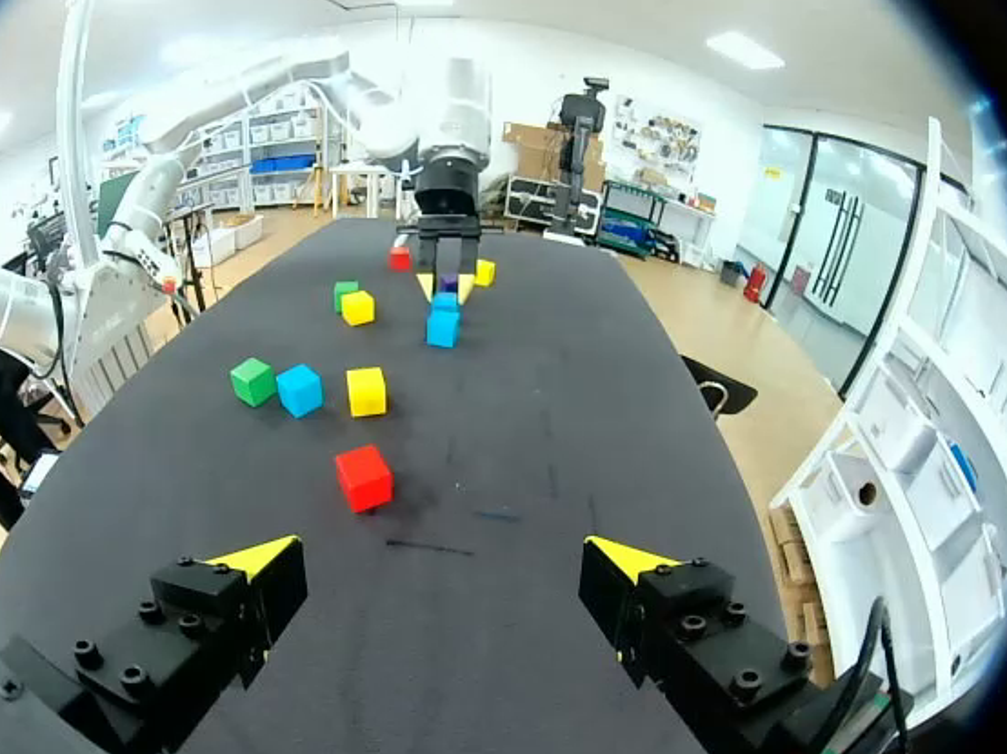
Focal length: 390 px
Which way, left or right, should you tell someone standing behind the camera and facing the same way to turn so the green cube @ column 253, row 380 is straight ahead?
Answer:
left
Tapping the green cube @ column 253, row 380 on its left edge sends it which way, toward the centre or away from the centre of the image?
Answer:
toward the centre
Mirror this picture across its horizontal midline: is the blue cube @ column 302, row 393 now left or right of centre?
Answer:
left
